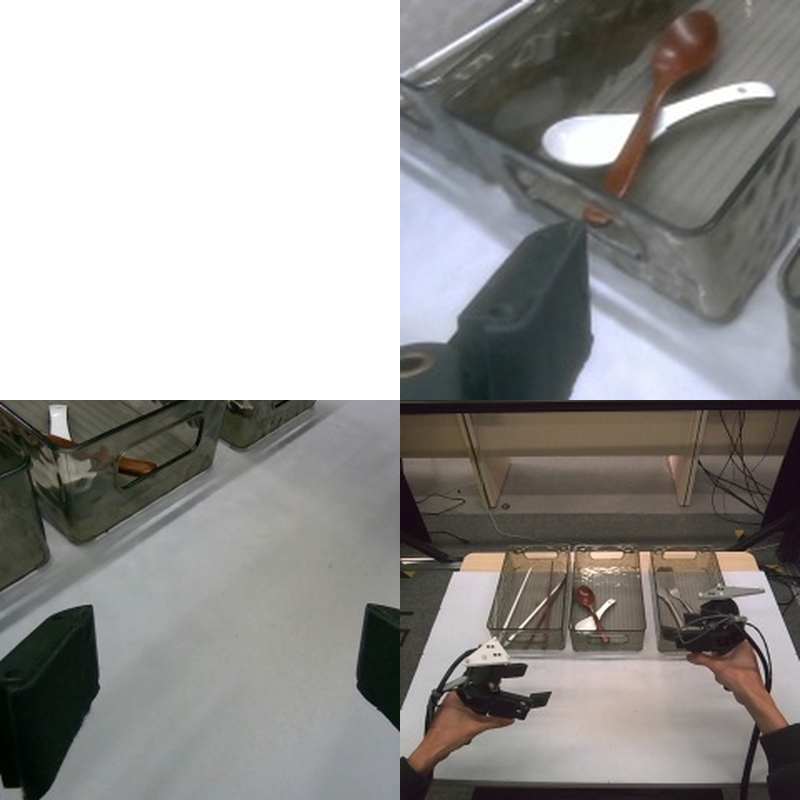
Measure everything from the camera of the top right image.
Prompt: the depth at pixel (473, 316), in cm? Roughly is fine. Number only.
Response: 7

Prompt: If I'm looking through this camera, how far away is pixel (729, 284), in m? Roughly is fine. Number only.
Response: 0.21

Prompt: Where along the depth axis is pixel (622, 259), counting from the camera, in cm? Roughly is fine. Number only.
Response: 25

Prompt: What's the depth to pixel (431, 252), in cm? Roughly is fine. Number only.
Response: 32

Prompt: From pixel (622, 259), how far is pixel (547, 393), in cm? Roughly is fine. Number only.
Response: 18

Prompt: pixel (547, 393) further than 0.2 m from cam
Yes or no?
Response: no

